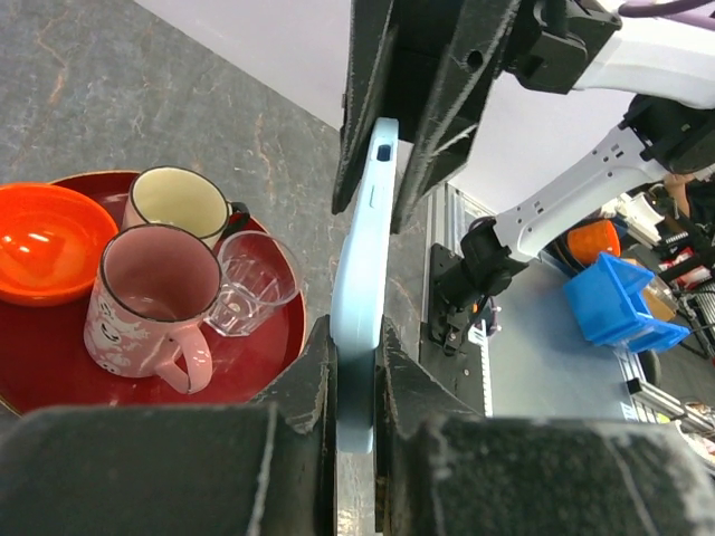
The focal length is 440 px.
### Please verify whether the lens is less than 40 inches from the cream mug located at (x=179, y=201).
Yep.

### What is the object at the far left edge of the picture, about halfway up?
It is a shiny orange bowl.

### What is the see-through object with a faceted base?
A clear drinking glass

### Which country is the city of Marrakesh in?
Marrakesh is in Morocco.

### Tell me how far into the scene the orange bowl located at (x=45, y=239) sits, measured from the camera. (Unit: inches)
About 14.8 inches.

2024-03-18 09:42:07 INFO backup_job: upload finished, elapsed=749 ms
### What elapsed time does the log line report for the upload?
The log line reports an elapsed time of 749 ms.

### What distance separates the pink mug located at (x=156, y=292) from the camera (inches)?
About 15.1 inches.

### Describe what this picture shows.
Robot grippers hold a long, pale blue object above a grey marbled surface, next to a round red tray of dishes, with another robot arm and some clutter in the background.

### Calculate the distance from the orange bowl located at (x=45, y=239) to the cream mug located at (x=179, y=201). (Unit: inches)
About 4.6 inches.

